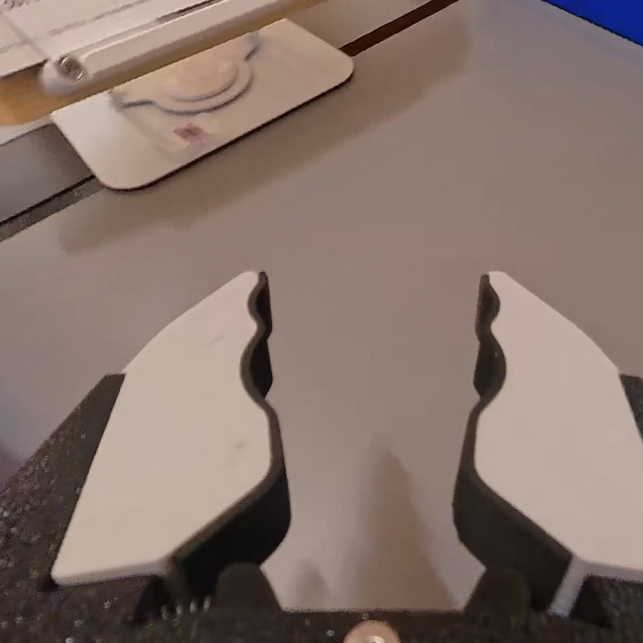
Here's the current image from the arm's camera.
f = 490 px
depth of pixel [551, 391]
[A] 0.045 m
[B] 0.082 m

[B]

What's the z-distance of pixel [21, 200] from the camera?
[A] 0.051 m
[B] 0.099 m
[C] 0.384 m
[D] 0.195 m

[C]

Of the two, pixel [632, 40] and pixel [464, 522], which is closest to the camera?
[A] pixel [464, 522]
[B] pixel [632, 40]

[A]

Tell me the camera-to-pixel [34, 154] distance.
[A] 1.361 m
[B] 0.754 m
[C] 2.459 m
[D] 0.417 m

[D]

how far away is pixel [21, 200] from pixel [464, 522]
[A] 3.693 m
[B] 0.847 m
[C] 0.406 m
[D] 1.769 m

[C]

